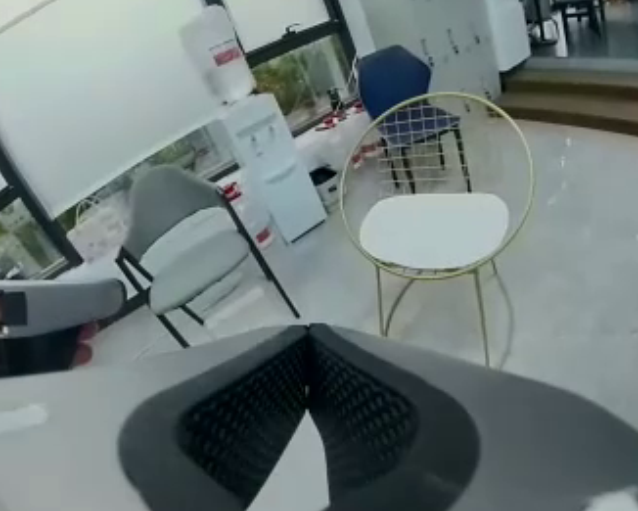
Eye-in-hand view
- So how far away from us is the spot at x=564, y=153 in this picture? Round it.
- 137 cm
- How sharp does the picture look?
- Fairly soft and slightly blurry.
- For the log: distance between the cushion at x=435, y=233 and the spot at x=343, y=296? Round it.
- 66 cm
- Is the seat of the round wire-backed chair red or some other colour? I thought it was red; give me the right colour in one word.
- White
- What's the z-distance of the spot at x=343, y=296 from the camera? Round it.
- 134 cm
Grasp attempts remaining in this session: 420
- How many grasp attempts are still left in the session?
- There are 420 grasp attempts left in the session.
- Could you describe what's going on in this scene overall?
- The view looks out over a room with a pale, shiny floor, where several different chairs stand near a water dispenser by the windows. Lockers and a raised step are further back. The dark jaws of a gripper fill the lower part of the picture.
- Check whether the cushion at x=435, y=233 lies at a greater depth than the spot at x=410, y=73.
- no
